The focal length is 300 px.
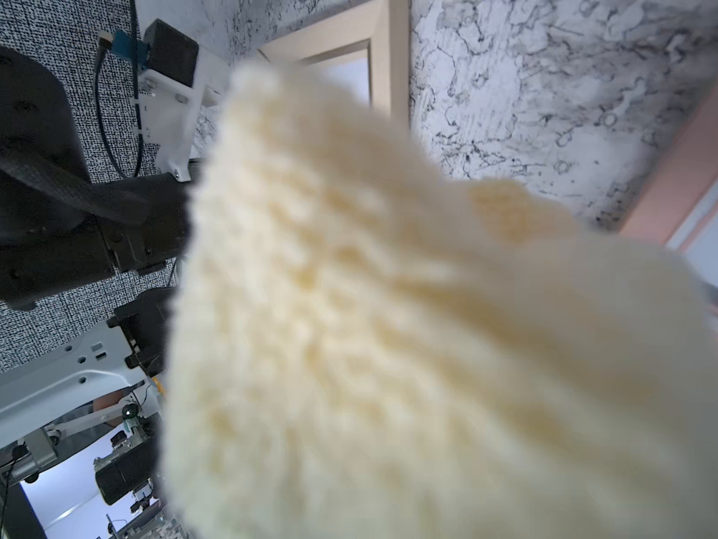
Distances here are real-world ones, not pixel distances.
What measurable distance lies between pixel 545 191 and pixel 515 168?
0.021 m

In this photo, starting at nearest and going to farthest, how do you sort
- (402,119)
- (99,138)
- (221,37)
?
1. (402,119)
2. (221,37)
3. (99,138)

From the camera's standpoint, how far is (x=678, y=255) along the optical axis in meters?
0.117

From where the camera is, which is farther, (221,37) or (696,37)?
(221,37)

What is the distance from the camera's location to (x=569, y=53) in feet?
0.467

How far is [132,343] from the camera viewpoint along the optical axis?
0.341m

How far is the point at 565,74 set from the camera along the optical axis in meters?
0.145

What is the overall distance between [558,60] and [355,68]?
5.07 inches

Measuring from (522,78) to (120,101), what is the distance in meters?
0.627

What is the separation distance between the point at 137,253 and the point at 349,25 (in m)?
0.197

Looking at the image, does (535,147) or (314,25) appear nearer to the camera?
(535,147)

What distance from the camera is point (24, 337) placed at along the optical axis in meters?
0.554

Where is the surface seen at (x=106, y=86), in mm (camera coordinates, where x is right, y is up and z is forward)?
(-403, 275, 503)

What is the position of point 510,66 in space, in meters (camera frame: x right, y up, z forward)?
(0.083, 0.104, 0.159)

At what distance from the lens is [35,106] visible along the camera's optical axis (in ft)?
0.447

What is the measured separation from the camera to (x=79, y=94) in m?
0.488

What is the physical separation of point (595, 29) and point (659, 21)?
0.023 meters

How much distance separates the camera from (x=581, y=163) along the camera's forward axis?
15.1 centimetres

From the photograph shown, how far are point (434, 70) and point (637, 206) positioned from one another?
133 mm

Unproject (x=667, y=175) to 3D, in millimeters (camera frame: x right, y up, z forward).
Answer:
(126, 36, 115)

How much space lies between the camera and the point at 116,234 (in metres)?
0.183

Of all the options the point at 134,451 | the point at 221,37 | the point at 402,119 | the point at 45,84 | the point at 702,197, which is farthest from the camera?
the point at 134,451
